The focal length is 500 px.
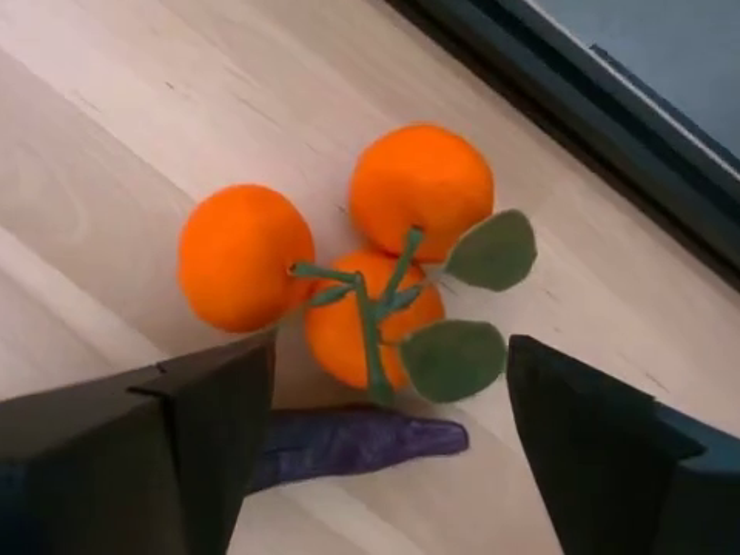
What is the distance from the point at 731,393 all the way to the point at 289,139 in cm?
18.2

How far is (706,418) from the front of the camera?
186mm

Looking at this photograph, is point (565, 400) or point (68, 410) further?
point (565, 400)

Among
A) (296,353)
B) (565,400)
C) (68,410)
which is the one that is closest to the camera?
(68,410)

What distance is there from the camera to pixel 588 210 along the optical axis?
0.182 metres

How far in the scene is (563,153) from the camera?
18.1cm

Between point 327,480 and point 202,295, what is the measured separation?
0.264ft

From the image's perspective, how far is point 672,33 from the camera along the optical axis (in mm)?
187

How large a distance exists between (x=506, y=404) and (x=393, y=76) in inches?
4.74

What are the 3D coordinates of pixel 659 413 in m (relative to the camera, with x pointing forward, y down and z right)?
(0.075, 0.020, 0.042)

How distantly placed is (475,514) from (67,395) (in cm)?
15.0

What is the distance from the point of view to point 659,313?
0.605 ft

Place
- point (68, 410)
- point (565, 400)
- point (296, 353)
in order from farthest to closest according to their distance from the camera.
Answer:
point (296, 353) → point (565, 400) → point (68, 410)

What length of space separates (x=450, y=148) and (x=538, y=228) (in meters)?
0.058

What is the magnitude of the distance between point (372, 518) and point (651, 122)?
0.161 m

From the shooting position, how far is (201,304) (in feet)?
0.424

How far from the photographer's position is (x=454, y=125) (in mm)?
176

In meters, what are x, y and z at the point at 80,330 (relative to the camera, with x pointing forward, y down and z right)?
(0.157, 0.018, -0.095)

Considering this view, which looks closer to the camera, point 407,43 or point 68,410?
point 68,410

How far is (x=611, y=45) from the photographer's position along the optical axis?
7.16 inches

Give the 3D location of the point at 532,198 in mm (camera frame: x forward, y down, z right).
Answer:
(179, -28, 57)

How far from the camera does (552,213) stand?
180mm

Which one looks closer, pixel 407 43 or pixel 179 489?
pixel 179 489
